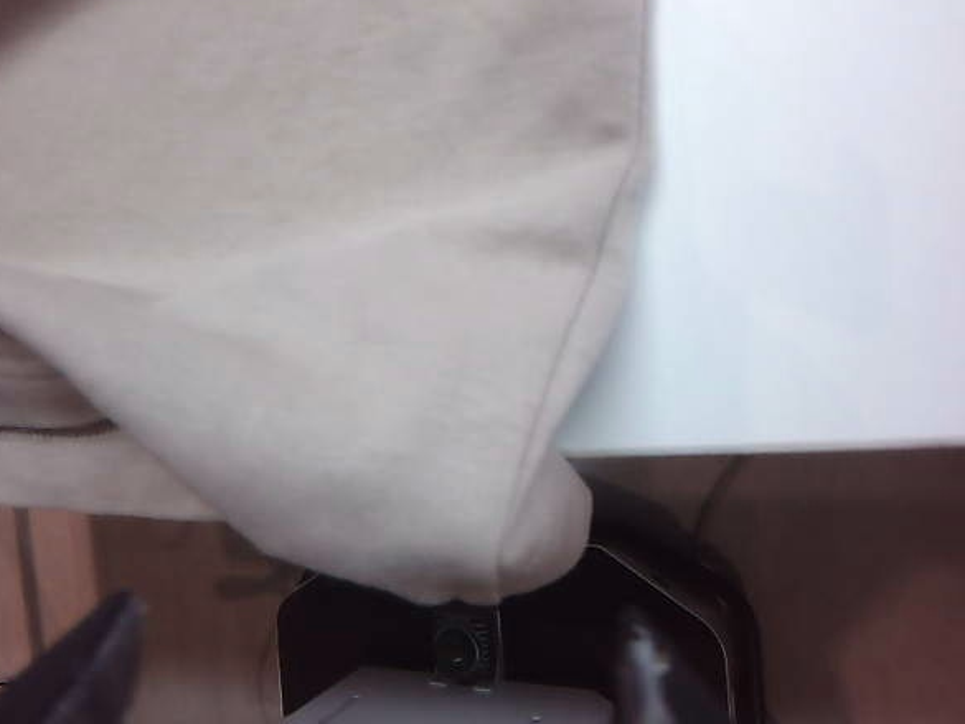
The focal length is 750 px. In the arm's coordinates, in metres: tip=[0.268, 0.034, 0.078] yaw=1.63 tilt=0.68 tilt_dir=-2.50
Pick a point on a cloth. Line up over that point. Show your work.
Cloth: pixel (274, 203)
Spot straight below the gripper: (414, 591)
Gap right in the image ≈ -0.052 m
Gap up in the image ≈ 0.062 m
Image right, in the arm's axes = (cos(yaw), sin(yaw)) = (cos(1.63), sin(1.63)) = (-0.059, 0.998)
Image up, in the arm's axes = (-sin(yaw), cos(yaw)) = (-0.998, -0.059)
Move = gap right × image right + gap up × image up = -0.052 × (-0.059, 0.998) + 0.062 × (-0.998, -0.059) = (-0.059, -0.056) m
Target = tip + move = (0.268, 0.034) + (-0.059, -0.056) = (0.209, -0.022) m
Length of the move = √((-0.059)² + (-0.056)²) = 0.081 m
Already lined up (within 0.02 m)? 0.081 ≥ 0.02, so no
